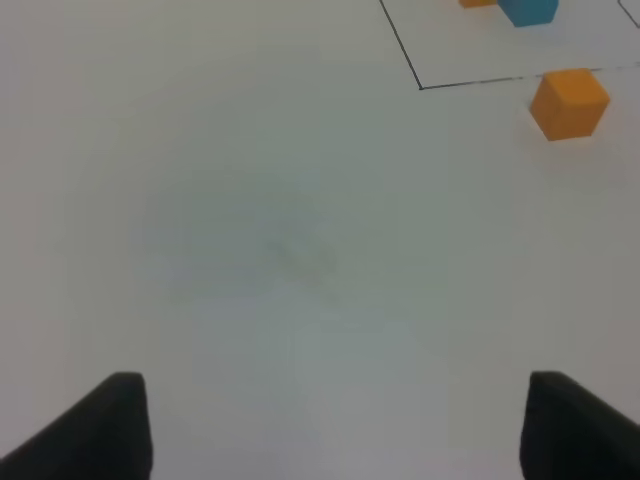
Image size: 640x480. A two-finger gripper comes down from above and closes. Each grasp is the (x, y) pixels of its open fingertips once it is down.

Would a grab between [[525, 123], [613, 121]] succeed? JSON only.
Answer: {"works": true}

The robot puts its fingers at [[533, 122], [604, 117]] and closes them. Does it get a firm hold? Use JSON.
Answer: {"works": true}

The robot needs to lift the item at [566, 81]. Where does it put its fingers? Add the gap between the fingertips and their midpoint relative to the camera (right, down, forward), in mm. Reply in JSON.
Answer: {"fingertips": [[525, 91], [600, 133]], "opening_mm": 81, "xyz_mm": [237, -104, 484]}

